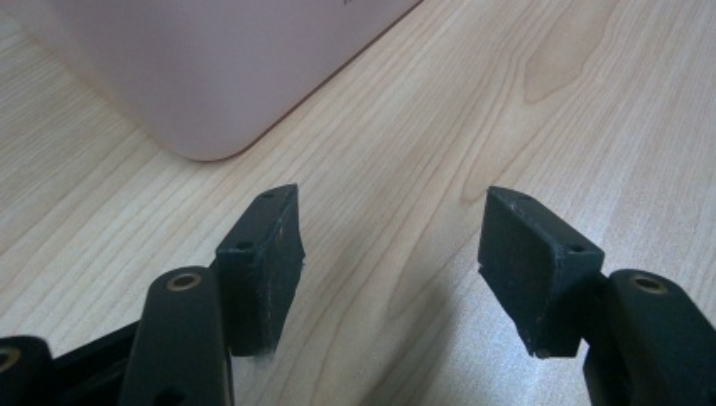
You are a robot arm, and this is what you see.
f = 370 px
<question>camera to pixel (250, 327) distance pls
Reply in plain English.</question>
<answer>It's 7.3 centimeters away.</answer>
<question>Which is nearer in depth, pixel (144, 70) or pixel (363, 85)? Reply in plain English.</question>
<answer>Should be pixel (144, 70).</answer>
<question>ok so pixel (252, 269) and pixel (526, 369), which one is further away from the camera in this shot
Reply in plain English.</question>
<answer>The farther one is pixel (526, 369).</answer>
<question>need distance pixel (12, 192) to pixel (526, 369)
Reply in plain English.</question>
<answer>~19.0 centimeters</answer>
